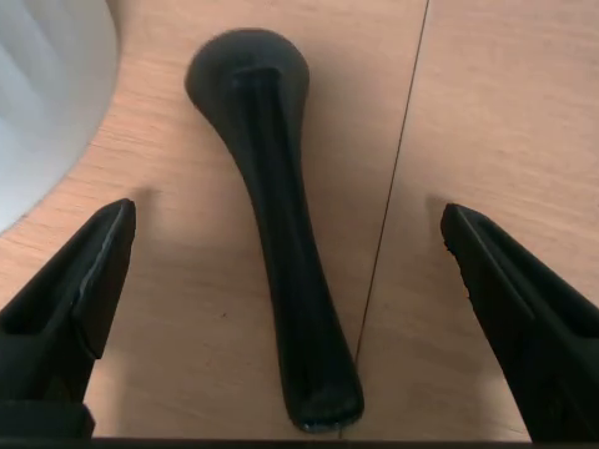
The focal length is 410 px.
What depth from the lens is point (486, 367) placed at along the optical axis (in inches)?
4.60

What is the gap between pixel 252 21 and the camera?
0.535 ft

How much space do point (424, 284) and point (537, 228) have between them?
0.040 m

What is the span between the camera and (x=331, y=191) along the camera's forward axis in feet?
0.445

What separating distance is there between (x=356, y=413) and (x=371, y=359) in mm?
16

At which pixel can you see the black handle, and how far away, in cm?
(268, 250), 11.9 cm

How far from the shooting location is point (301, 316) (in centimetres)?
11.0

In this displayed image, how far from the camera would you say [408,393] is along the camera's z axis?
0.374 feet

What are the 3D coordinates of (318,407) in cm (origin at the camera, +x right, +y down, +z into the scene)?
(0.5, 4.6, 10.3)

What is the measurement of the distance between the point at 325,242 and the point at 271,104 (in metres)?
0.047

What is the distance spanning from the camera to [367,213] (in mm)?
133

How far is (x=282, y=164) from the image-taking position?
125 mm

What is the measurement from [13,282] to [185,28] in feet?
0.380

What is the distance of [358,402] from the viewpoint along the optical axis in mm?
107

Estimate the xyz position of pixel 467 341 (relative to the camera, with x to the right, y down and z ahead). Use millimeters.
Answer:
(46, 33, 119)
